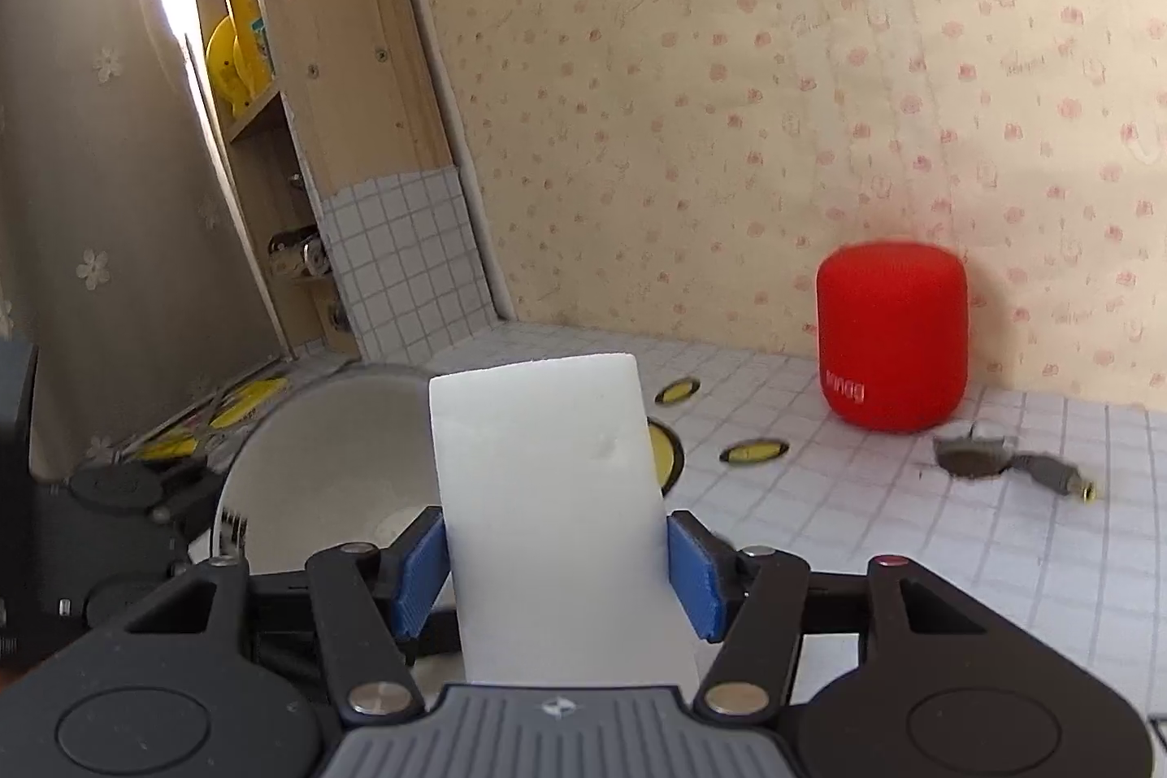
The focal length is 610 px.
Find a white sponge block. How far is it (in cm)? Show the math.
Pixel: (561, 506)
Edge pixels: (449, 553), (667, 522)
Apparent size = sqrt((667 - 449)**2 + (553 - 522)**2) = 220 px
True size ~ 4.6 cm
Depth = focal length * true size / apparent size = 610 * 4.6 / 220 = 12.8 cm
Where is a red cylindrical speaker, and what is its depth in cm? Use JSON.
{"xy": [894, 336], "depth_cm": 23.9}
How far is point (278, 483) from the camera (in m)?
0.192
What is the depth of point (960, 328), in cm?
23.4
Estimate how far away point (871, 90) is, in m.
0.248
